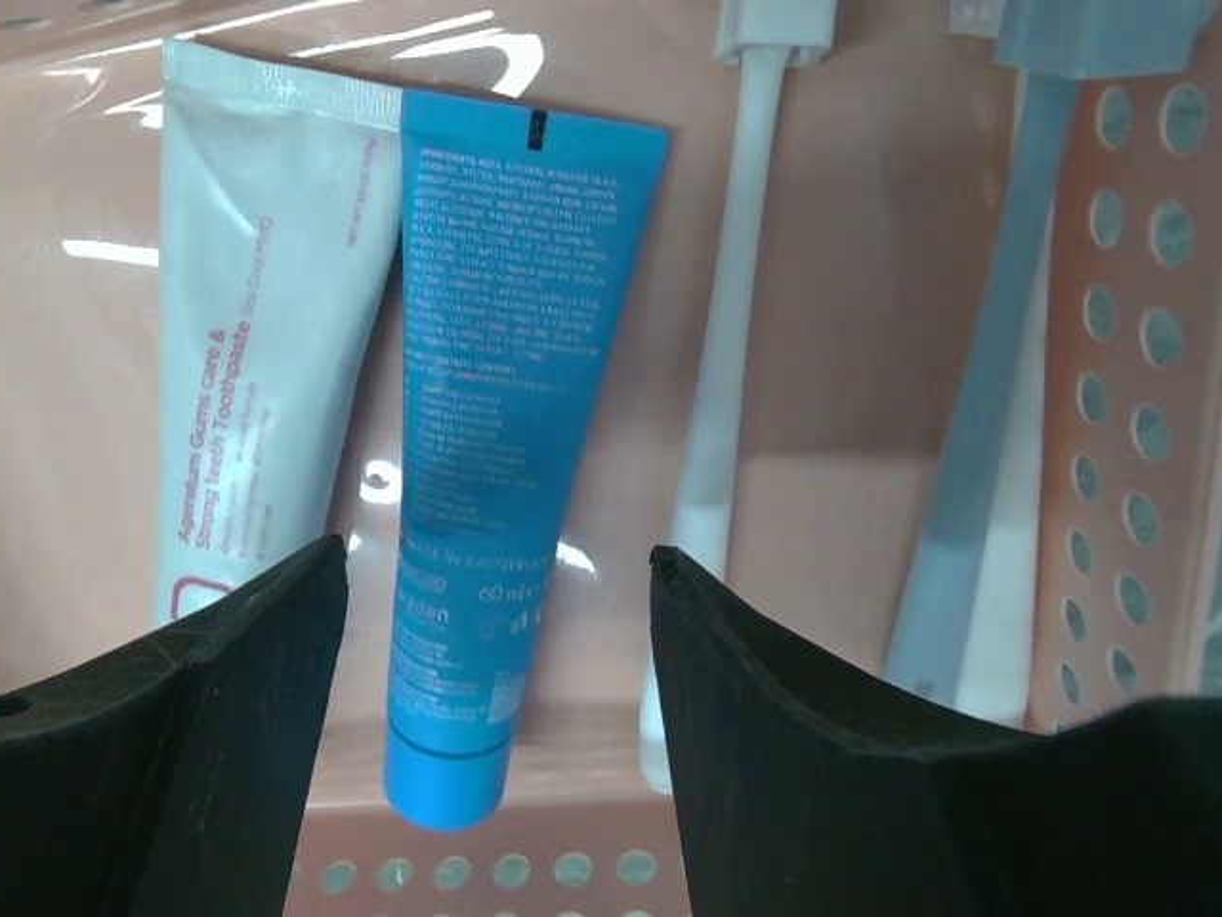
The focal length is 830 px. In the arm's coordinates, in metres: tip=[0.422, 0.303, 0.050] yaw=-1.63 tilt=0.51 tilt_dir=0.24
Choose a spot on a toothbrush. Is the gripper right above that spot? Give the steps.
Toothbrush: at (741, 308)
Spot straight below the gripper: (503, 534)
Error right in the picture: about 0.042 m
Error up in the picture: about 0.041 m
Picture right, in the arm's axes = (cos(yaw), sin(yaw)) = (cos(-1.63), sin(-1.63)) = (-0.059, -0.998)
Picture up, in the arm's axes = (-sin(yaw), cos(yaw)) = (0.998, -0.059)
Move = error right * picture right + error up * picture up = 0.042 * (-0.059, -0.998) + 0.041 * (0.998, -0.059) = (0.038, -0.044) m
Goal = tip + move = (0.422, 0.303) + (0.038, -0.044) = (0.460, 0.259) m
Length of the move = sqrt(0.038^2 + (-0.044)^2) = 0.058 m
Lined up (within 0.02 m)? 0.058 >= 0.02, so no
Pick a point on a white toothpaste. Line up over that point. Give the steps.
White toothpaste: at (275, 325)
Spot straight below the gripper: (503, 534)
Error right in the picture: about -0.043 m
Error up in the picture: about 0.038 m
Picture right, in the arm's axes = (cos(yaw), sin(yaw)) = (cos(-1.63), sin(-1.63)) = (-0.059, -0.998)
Picture up, in the arm's axes = (-sin(yaw), cos(yaw)) = (0.998, -0.059)
Move = error right * picture right + error up * picture up = -0.043 * (-0.059, -0.998) + 0.038 * (0.998, -0.059) = (0.040, 0.041) m
Goal = tip + move = (0.422, 0.303) + (0.040, 0.041) = (0.462, 0.344) m
Length of the move = sqrt(0.040^2 + 0.041^2) = 0.057 m
Lined up before the move (within 0.02 m)? 0.057 >= 0.02, so no
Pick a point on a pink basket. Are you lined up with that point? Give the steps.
Pink basket: at (1116, 383)
Spot straight below the gripper: (503, 534)
Error right in the picture: about 0.098 m
Error up in the picture: about 0.035 m
Picture right, in the arm's axes = (cos(yaw), sin(yaw)) = (cos(-1.63), sin(-1.63)) = (-0.059, -0.998)
Picture up, in the arm's axes = (-sin(yaw), cos(yaw)) = (0.998, -0.059)
Move = error right * picture right + error up * picture up = 0.098 * (-0.059, -0.998) + 0.035 * (0.998, -0.059) = (0.029, -0.100) m
Goal = tip + move = (0.422, 0.303) + (0.029, -0.100) = (0.451, 0.203) m
Length of the move = sqrt(0.029^2 + (-0.100)^2) = 0.104 m
Lined up (within 0.02 m)? 0.104 >= 0.02, so no
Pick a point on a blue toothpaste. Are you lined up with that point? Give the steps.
Blue toothpaste: at (522, 365)
Spot straight below the gripper: (503, 534)
Error right in the picture: about 0.003 m
Error up in the picture: about 0.031 m
Picture right, in the arm's axes = (cos(yaw), sin(yaw)) = (cos(-1.63), sin(-1.63)) = (-0.059, -0.998)
Picture up, in the arm's axes = (-sin(yaw), cos(yaw)) = (0.998, -0.059)
Move = error right * picture right + error up * picture up = 0.003 * (-0.059, -0.998) + 0.031 * (0.998, -0.059) = (0.031, -0.005) m
Goal = tip + move = (0.422, 0.303) + (0.031, -0.005) = (0.453, 0.298) m
Length of the move = sqrt(0.031^2 + (-0.005)^2) = 0.031 m
Lined up (within 0.02 m)? 0.031 >= 0.02, so no
